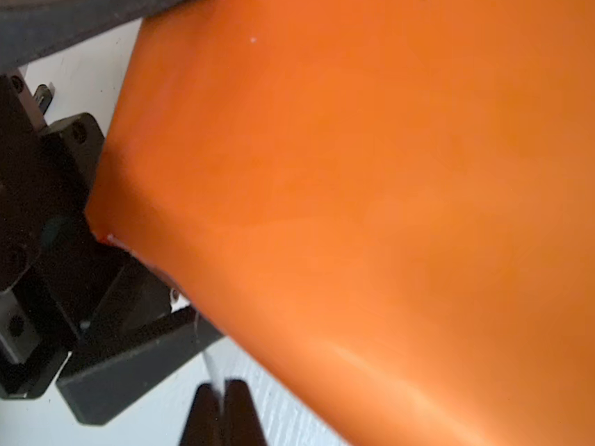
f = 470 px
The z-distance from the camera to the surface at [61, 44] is 9 cm.
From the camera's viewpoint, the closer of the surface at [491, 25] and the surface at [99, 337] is the surface at [491, 25].
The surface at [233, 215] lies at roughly 8 cm from the camera.
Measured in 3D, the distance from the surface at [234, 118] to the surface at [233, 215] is 2 cm.
